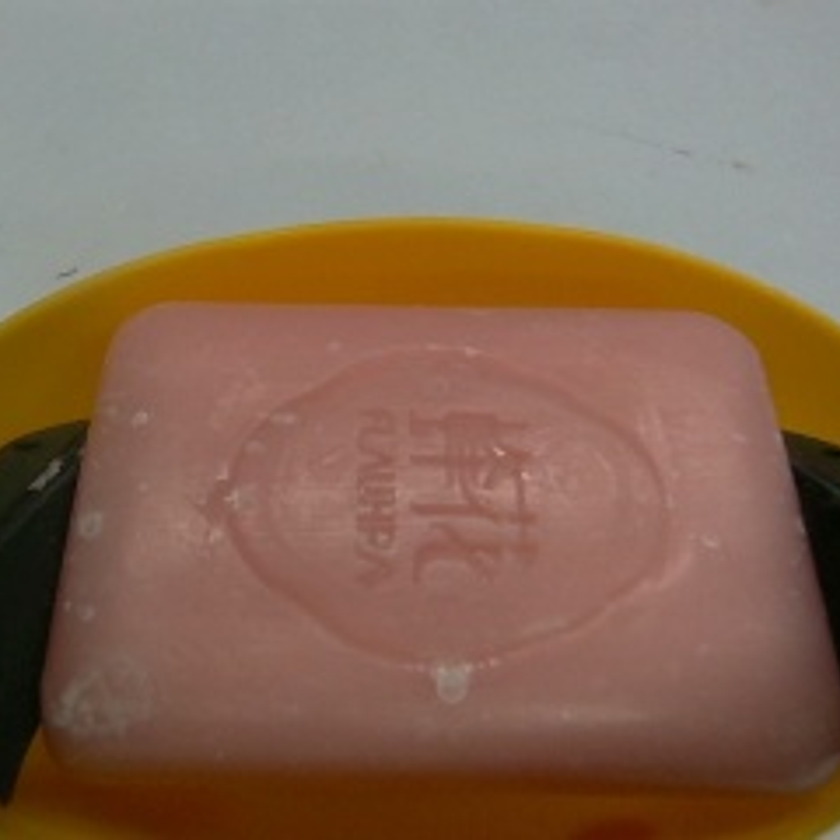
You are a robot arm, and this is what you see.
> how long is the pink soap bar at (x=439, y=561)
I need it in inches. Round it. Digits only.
3
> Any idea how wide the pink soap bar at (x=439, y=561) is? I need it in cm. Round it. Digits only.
5
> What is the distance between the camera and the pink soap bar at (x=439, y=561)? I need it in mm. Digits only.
71
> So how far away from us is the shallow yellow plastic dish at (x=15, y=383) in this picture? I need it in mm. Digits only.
83
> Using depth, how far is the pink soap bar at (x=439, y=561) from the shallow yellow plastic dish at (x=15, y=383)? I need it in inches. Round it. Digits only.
2
